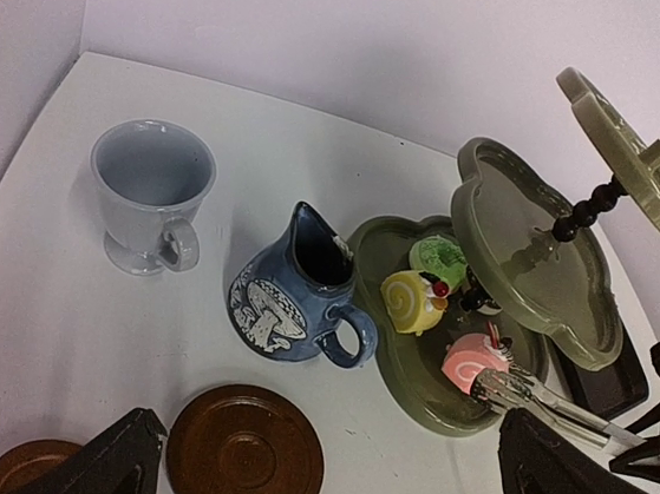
the surface at [636, 241] depth (from camera)	755 mm
closer: the surface at [73, 101] or the surface at [596, 356]	The surface at [596, 356]
camera proximity the surface at [608, 172] vs the surface at [65, 46]	The surface at [65, 46]
